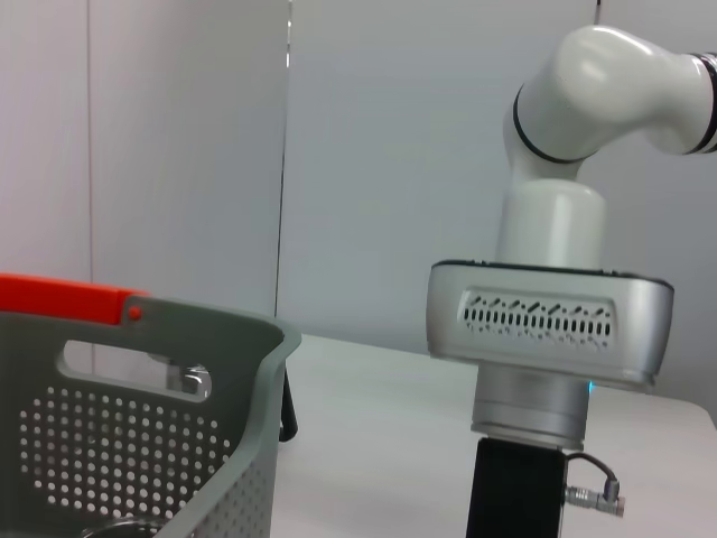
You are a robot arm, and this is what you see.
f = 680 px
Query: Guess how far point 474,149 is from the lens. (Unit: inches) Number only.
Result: 35.1
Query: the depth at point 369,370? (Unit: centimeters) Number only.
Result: 83.8
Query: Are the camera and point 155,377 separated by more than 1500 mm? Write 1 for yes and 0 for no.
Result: 0
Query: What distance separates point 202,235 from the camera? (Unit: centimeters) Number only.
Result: 79.3
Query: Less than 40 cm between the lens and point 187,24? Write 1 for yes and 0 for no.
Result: 0
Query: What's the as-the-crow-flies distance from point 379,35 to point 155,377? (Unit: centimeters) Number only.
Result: 52.3
